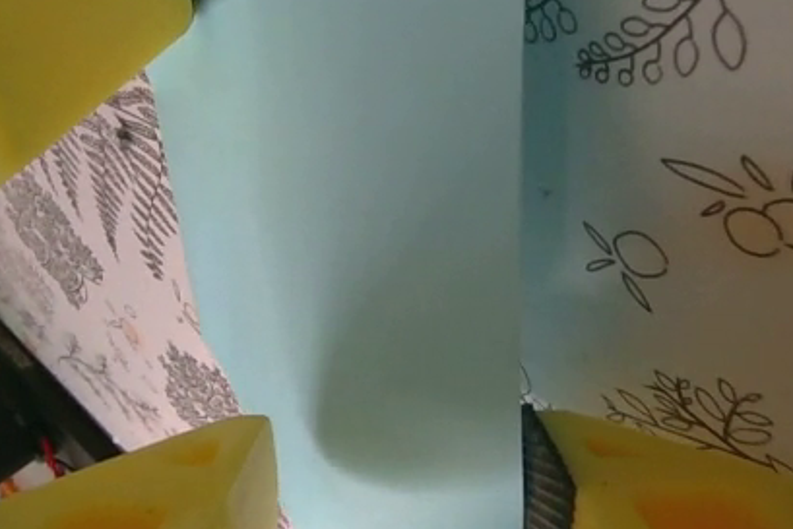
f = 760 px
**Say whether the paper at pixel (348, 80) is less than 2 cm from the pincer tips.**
no

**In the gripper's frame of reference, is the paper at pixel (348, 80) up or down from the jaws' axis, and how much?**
4.1 cm up

